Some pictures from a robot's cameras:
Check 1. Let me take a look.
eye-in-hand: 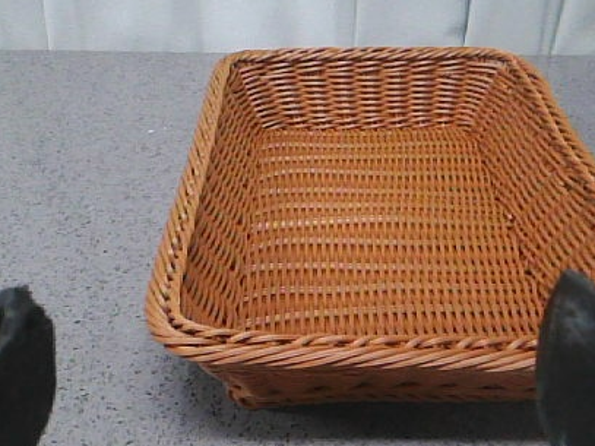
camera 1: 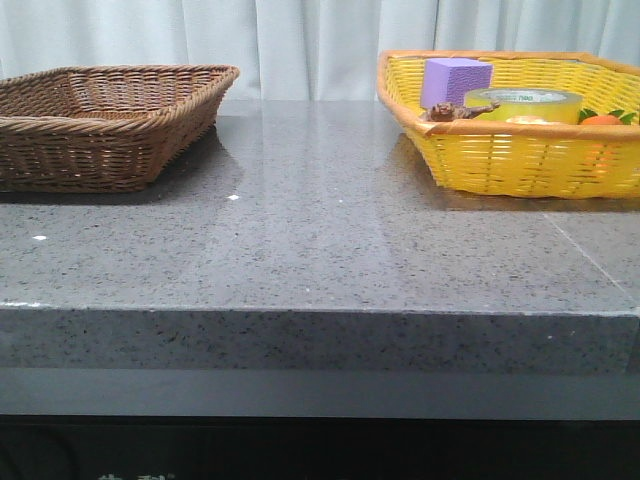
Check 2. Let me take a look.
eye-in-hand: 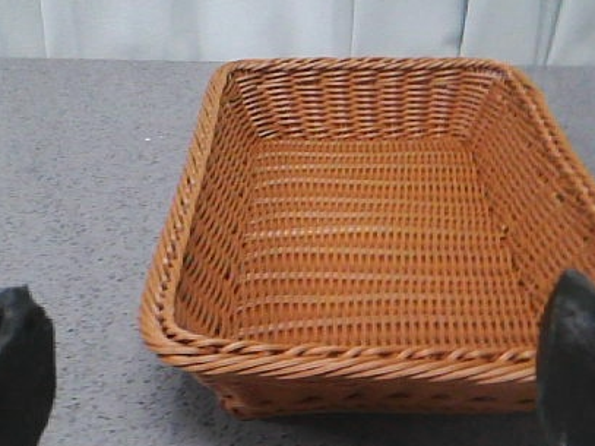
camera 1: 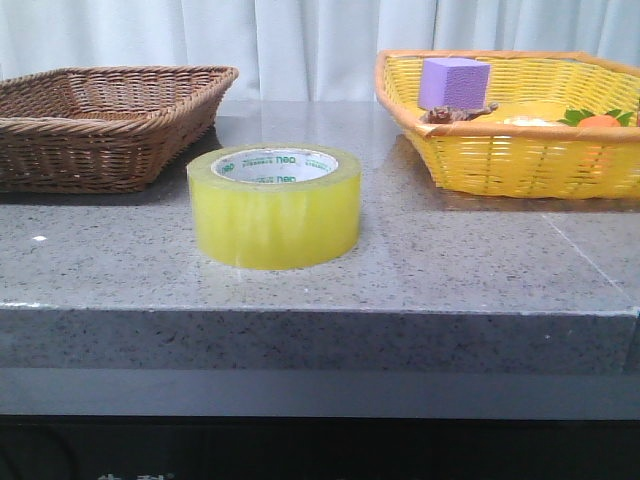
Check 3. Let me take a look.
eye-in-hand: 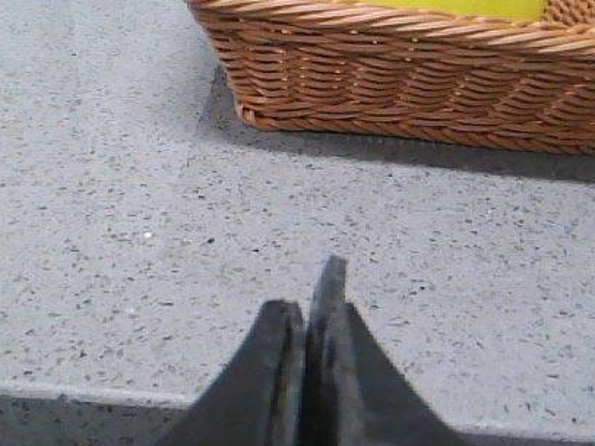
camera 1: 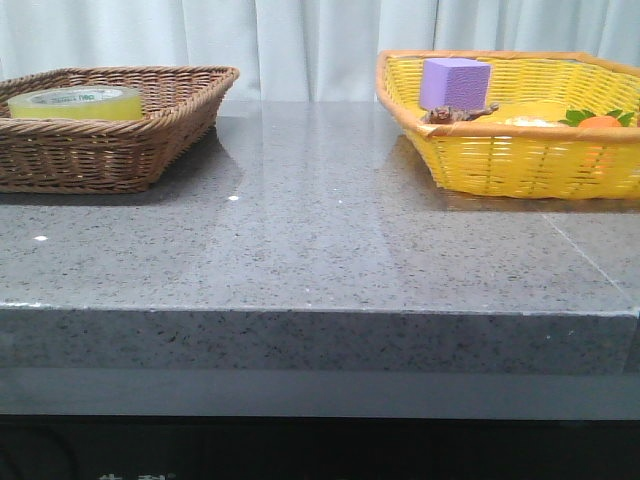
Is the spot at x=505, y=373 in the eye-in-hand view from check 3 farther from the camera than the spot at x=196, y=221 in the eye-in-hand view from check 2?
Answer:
no
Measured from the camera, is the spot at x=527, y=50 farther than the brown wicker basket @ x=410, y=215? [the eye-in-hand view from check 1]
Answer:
yes
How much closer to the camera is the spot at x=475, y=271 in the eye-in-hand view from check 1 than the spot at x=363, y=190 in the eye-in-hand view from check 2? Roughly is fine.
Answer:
9 centimetres
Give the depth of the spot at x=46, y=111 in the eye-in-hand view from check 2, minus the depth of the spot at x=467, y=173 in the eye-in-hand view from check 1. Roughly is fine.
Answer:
13 centimetres
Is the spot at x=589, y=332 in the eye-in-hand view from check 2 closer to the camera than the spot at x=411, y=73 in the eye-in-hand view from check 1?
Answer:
yes
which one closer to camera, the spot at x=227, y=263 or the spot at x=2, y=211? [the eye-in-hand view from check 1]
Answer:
the spot at x=227, y=263
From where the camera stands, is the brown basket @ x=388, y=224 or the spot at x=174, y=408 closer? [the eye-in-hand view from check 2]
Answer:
the spot at x=174, y=408
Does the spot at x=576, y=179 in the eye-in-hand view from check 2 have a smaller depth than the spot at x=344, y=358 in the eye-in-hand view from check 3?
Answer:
no
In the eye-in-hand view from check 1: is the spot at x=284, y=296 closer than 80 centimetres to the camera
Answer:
yes
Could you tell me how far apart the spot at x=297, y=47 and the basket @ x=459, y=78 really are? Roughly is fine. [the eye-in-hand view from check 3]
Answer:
6 centimetres
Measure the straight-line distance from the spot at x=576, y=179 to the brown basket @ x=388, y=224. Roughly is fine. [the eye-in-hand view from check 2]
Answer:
12 centimetres
